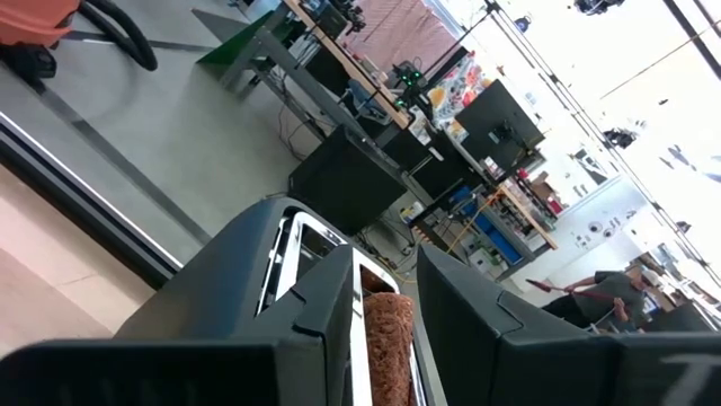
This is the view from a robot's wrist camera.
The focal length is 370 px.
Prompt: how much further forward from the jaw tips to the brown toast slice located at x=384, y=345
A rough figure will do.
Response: 0.06 m

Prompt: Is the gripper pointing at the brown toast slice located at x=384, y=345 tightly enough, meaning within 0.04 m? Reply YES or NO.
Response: NO

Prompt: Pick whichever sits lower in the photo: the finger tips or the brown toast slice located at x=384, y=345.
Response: the brown toast slice located at x=384, y=345

